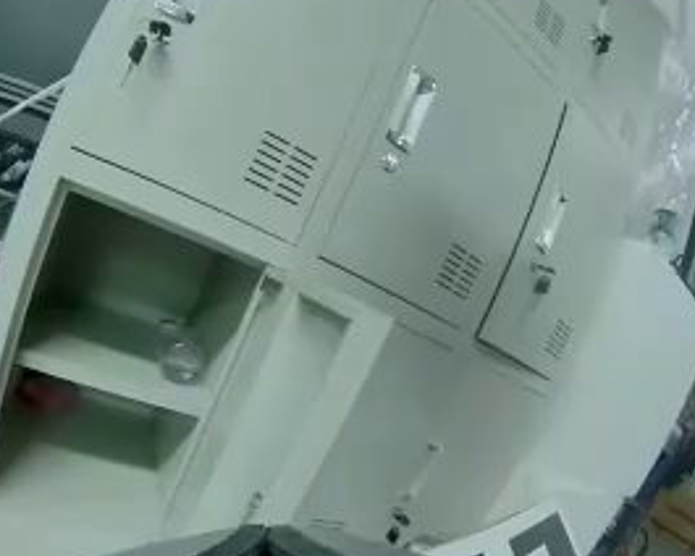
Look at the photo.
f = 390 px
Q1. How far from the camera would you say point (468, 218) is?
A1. about 57.2 cm

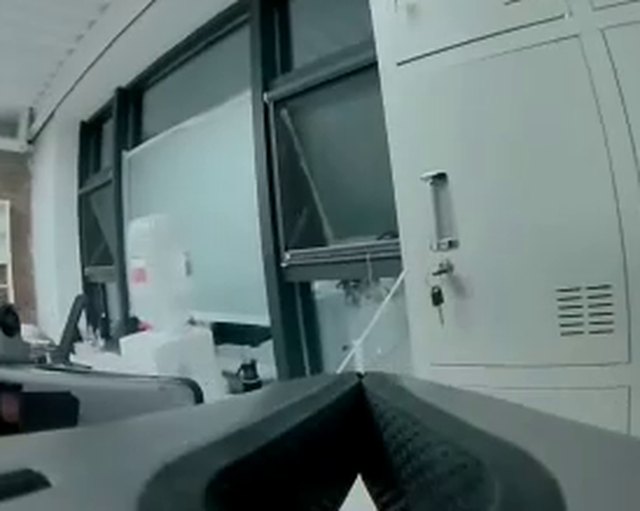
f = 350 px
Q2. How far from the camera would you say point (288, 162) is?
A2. about 164.8 cm

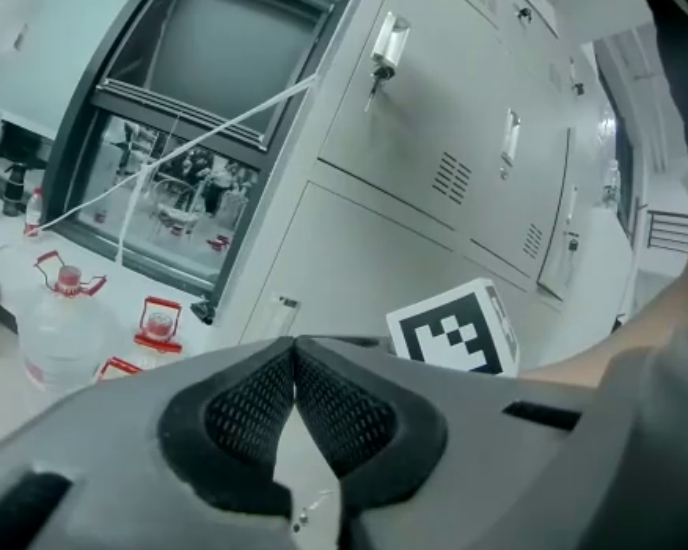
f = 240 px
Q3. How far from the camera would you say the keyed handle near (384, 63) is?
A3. about 25.3 cm

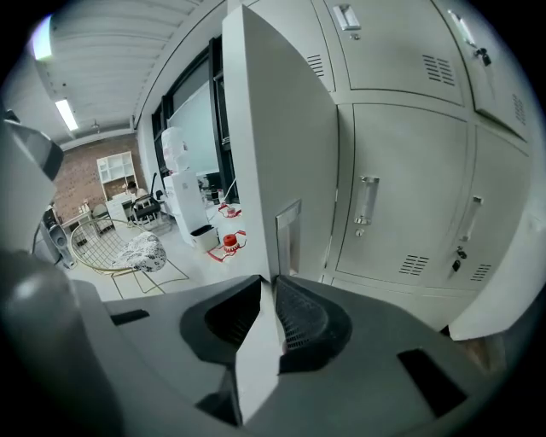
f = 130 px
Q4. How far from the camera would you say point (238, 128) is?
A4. about 7.1 cm

